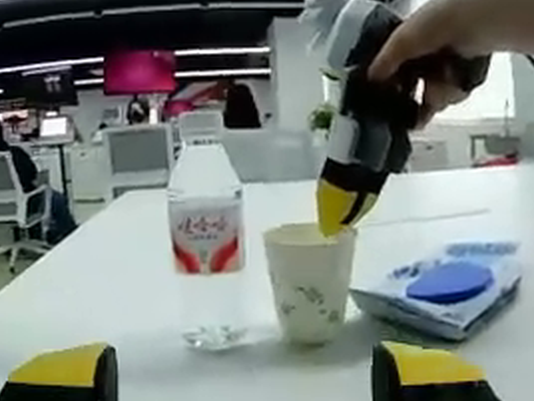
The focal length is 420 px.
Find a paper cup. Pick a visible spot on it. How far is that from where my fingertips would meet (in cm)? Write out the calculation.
Where the fingertips would meet: pixel (245, 318), depth ≈ 12.4 cm
Paper cup: pixel (309, 266), depth ≈ 28.4 cm
Forward = object depth − fingertip depth = 28.4 − 12.4 = 16.0 cm
Right of the fingertips ≈ 4.1 cm
Down from the fingertips ≈ 2.6 cm
Total distance = √(forward² + right² + down²) = √(16.0² + 4.1² + 2.6²) = 16.7 cm
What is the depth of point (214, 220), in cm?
28.4
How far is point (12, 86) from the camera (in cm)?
443.6
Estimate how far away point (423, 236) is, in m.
0.57
